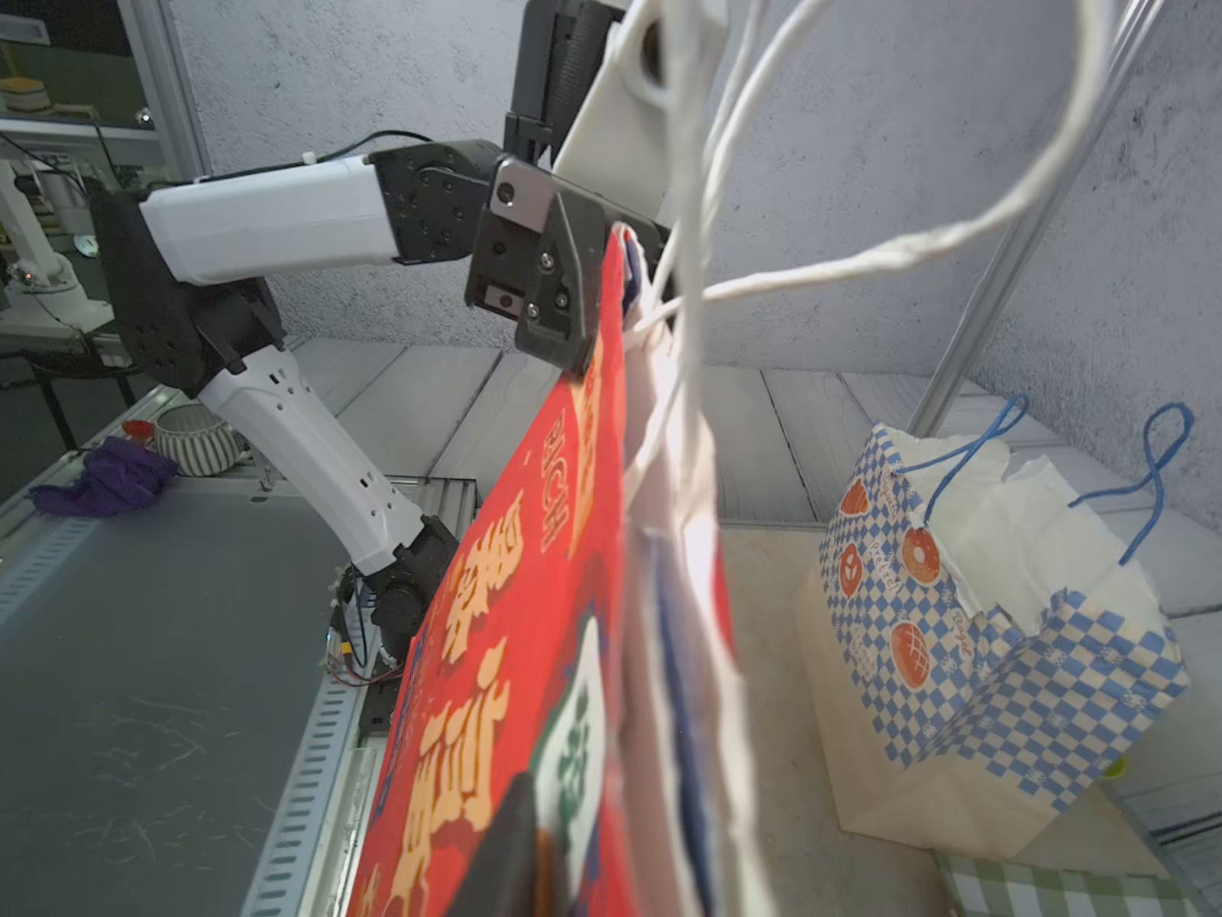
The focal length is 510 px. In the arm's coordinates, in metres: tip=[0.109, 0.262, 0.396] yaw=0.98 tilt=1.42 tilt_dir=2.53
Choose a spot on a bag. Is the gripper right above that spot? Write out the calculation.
Bag: at (994, 654)
Going straight down, the gripper lands: below the picture
Gap right in the picture ≈ 0.285 m
Gap up in the picture ≈ 0.172 m
Picture right, in the arm's axes = (cos(yaw), sin(yaw)) = (cos(0.98), sin(0.98)) = (0.557, 0.830)
Picture up, in the arm's axes = (-sin(yaw), cos(yaw)) = (-0.830, 0.557)
Move = gap right · picture right + gap up · picture up = 0.285 · (0.557, 0.830) + 0.172 · (-0.830, 0.557) = (0.016, 0.332) m
Target = tip + move = (0.109, 0.262) + (0.016, 0.332) = (0.125, 0.594) m
Length of the move = √(0.016² + 0.332²) = 0.332 m
Lined up (within 0.02 m)? 0.332 ≥ 0.02, so no
